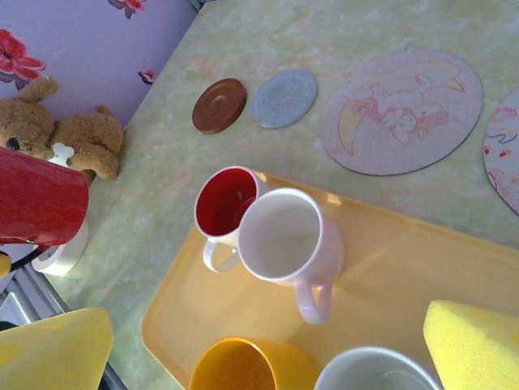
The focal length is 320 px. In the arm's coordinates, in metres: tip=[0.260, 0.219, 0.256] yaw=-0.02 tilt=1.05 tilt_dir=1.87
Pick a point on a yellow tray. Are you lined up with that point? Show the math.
Yellow tray: pixel (406, 262)
Going straight down, the gripper lands at: (376, 350)
Gap right in the picture ≈ 0.021 m
Gap up in the picture ≈ 0.081 m
Picture right, in the arm's axes = (cos(yaw), sin(yaw)) = (cos(-0.02), sin(-0.02)) = (1.000, -0.020)
Picture up, in the arm's axes = (-sin(yaw), cos(yaw)) = (0.020, 1.000)
Move = gap right × picture right + gap up × picture up = 0.021 × (1.000, -0.020) + 0.081 × (0.020, 1.000) = (0.023, 0.081) m
Target = tip + move = (0.260, 0.219) + (0.023, 0.081) = (0.283, 0.300) m
Length of the move = √(0.023² + 0.081²) = 0.084 m
Lined up (within 0.02 m)? 0.084 ≥ 0.02, so no
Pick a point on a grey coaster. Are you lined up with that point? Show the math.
Grey coaster: pixel (285, 97)
Going straight down, the gripper lands at: (376, 350)
Gap right in the picture ≈ -0.085 m
Gap up in the picture ≈ 0.351 m
Picture right, in the arm's axes = (cos(yaw), sin(yaw)) = (cos(-0.02), sin(-0.02)) = (1.000, -0.020)
Picture up, in the arm's axes = (-sin(yaw), cos(yaw)) = (0.020, 1.000)
Move = gap right × picture right + gap up × picture up = -0.085 × (1.000, -0.020) + 0.351 × (0.020, 1.000) = (-0.078, 0.353) m
Target = tip + move = (0.260, 0.219) + (-0.078, 0.353) = (0.182, 0.572) m
Length of the move = √((-0.078)² + 0.353²) = 0.362 m
Lined up (within 0.02 m)? 0.362 ≥ 0.02, so no
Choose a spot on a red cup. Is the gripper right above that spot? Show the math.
Red cup: pixel (44, 197)
Going straight down, the gripper lands at: (376, 350)
Gap right in the picture ≈ -0.247 m
Gap up in the picture ≈ 0.132 m
Picture right, in the arm's axes = (cos(yaw), sin(yaw)) = (cos(-0.02), sin(-0.02)) = (1.000, -0.020)
Picture up, in the arm's axes = (-sin(yaw), cos(yaw)) = (0.020, 1.000)
Move = gap right × picture right + gap up × picture up = -0.247 × (1.000, -0.020) + 0.132 × (0.020, 1.000) = (-0.244, 0.137) m
Target = tip + move = (0.260, 0.219) + (-0.244, 0.137) = (0.016, 0.356) m
Length of the move = √((-0.244)² + 0.137²) = 0.280 m
Lined up (within 0.02 m)? 0.280 ≥ 0.02, so no
